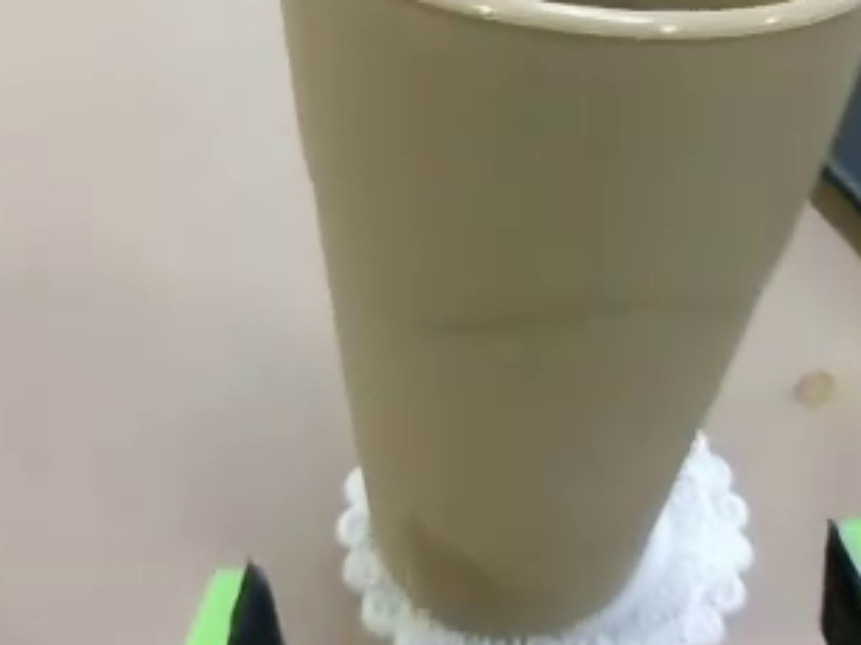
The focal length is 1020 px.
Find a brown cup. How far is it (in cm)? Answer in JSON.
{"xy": [567, 186], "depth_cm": 11.3}
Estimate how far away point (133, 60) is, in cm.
37.8
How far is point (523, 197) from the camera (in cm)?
11.5
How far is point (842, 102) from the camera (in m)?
0.125
